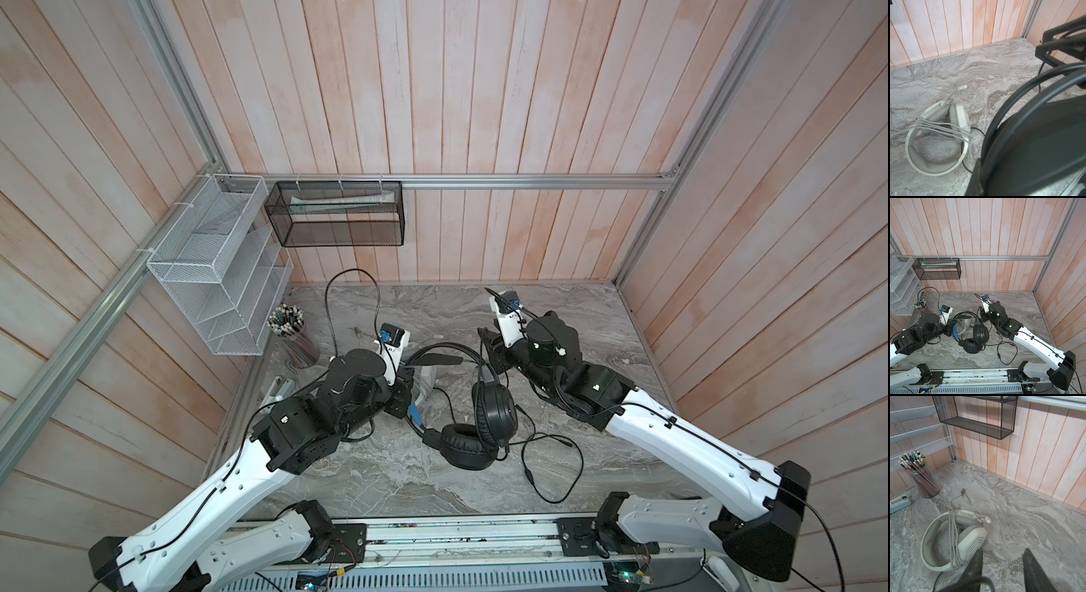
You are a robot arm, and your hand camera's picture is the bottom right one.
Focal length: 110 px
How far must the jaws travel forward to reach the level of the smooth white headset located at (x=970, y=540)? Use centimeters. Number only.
15.8
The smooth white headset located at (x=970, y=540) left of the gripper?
yes
